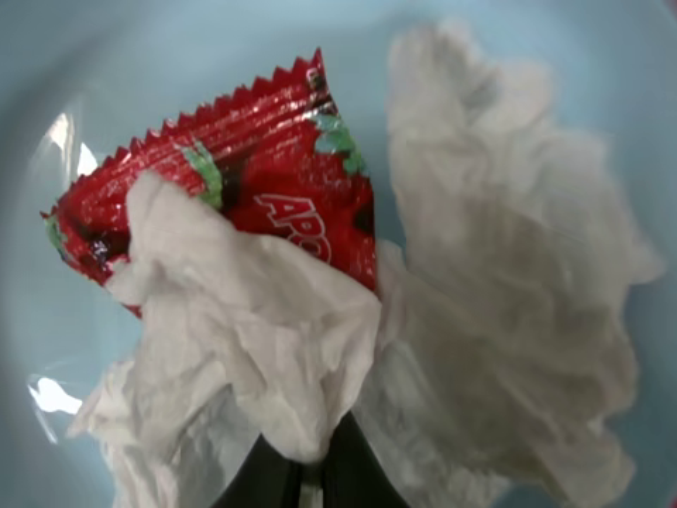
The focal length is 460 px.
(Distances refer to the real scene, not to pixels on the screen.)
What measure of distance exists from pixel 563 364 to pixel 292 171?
0.252 feet

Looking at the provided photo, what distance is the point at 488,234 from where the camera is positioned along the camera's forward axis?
0.345 ft

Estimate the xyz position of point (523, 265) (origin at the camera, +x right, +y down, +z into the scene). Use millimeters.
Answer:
(43, 3, 107)

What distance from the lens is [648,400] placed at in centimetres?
11.1

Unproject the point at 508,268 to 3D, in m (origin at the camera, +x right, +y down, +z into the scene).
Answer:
(0.039, 0.003, 0.107)

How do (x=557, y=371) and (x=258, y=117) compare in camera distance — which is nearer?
(x=258, y=117)

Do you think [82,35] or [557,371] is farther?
[557,371]

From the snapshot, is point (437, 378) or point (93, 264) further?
point (437, 378)

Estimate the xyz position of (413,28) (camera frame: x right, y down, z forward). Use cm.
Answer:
(1.6, -4.8, 9.8)

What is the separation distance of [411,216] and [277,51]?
45 mm

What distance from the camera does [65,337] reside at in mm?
102

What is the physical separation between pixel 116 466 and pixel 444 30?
0.12 metres

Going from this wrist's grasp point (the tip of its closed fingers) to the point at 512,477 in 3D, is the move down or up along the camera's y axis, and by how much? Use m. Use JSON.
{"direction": "down", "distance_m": 0.019}

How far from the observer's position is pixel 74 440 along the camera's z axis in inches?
4.05

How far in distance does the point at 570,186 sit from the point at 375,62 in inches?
2.03

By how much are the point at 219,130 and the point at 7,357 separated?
0.230 feet

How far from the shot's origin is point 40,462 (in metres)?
0.10

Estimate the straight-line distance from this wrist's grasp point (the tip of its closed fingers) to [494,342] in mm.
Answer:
45

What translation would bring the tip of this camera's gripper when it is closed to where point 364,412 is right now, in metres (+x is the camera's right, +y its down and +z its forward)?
(0.011, 0.001, 0.007)

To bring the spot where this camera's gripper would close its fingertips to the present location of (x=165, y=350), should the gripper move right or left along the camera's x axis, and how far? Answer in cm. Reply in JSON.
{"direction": "left", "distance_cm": 2.8}

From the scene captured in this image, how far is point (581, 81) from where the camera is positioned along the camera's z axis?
3.97 inches

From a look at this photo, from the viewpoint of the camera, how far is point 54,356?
10.2 cm

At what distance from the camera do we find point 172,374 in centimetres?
8.8

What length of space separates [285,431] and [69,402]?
6.0 cm

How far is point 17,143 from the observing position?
0.294 ft
